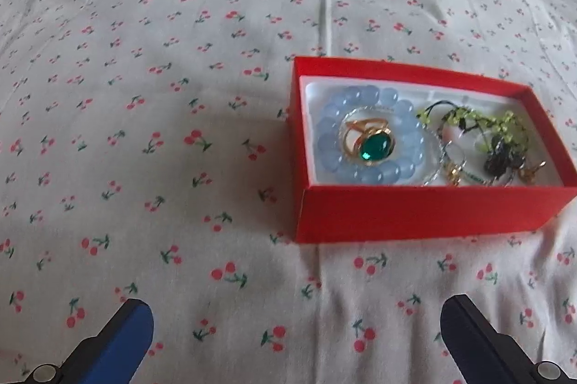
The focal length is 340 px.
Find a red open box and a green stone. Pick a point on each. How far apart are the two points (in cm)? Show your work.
Red open box: pixel (418, 215), depth ≈ 16.5 cm
Green stone: pixel (374, 149), depth ≈ 16.8 cm
Difference across the image ≈ 4.0 cm
Depth difference = 16.8 - 16.5 = 0.3 cm
Total distance = √(difference across the image² + depth difference²) = √(4.0² + 0.3²) = 4.0 cm
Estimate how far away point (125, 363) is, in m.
0.08
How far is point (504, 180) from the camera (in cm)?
18.3
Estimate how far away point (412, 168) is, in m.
0.17
